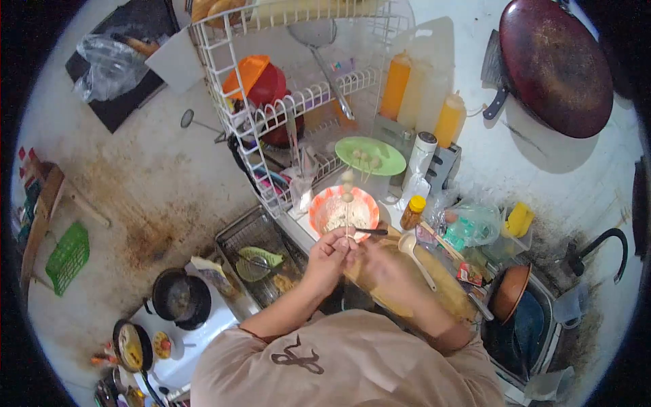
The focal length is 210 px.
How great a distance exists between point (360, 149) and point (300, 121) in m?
0.233

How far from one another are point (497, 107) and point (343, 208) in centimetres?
53.9

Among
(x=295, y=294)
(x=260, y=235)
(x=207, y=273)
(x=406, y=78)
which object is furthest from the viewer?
(x=260, y=235)

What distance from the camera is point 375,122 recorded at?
0.675 m

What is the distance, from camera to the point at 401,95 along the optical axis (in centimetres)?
53.9

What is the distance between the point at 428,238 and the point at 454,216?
0.370ft

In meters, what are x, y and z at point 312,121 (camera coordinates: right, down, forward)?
(-0.067, -0.329, 0.740)

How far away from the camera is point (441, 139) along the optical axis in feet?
1.781

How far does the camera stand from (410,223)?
56.4 cm

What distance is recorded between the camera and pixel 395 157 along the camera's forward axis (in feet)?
1.851

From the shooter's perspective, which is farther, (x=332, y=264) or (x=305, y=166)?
(x=305, y=166)

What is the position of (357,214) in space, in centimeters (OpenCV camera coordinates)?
(8.1, 1.6, 61.9)

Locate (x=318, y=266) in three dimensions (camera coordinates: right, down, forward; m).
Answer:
(-0.018, 0.091, 0.320)

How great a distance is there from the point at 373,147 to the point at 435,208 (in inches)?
10.64

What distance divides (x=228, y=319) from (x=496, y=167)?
988 mm

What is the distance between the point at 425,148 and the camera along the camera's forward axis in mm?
507

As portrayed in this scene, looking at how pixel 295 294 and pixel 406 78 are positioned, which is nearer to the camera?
pixel 295 294

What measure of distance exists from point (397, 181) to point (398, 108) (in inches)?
10.32

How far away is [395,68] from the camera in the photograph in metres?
0.484

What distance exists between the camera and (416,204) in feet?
1.676

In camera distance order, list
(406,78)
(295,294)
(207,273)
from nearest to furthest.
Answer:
(295,294), (406,78), (207,273)

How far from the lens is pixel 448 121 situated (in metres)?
0.491
